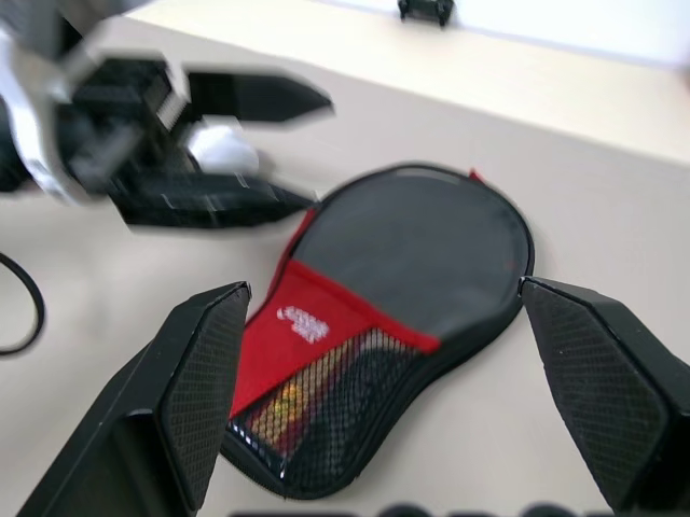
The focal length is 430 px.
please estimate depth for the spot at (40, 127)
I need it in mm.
roughly 167mm
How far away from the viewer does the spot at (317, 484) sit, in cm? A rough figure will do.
roughly 21cm
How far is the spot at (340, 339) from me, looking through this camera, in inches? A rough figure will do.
roughly 10in
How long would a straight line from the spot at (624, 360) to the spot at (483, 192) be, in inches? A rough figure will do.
roughly 11in
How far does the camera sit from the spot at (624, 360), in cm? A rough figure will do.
roughly 7cm
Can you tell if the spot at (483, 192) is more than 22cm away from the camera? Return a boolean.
true
